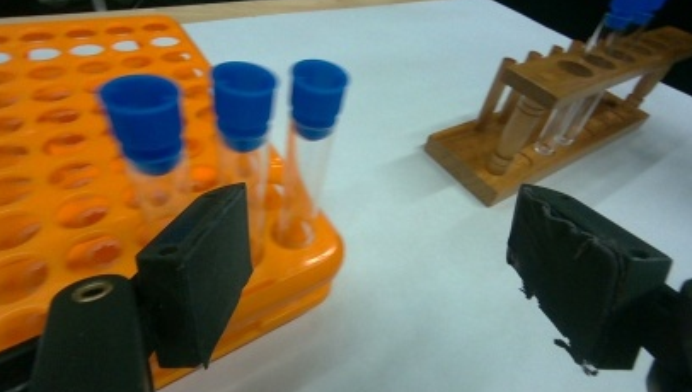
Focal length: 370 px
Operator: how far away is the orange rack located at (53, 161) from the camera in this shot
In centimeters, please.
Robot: Approx. 15.8 cm
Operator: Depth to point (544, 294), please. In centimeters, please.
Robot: Approx. 8.5 cm
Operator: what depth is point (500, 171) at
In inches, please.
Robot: Approx. 9.8 in
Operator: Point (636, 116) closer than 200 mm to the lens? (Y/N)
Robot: N
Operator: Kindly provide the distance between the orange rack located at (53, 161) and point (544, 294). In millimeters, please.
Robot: Approx. 191 mm
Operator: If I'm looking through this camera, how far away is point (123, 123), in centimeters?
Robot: Approx. 7.8 cm
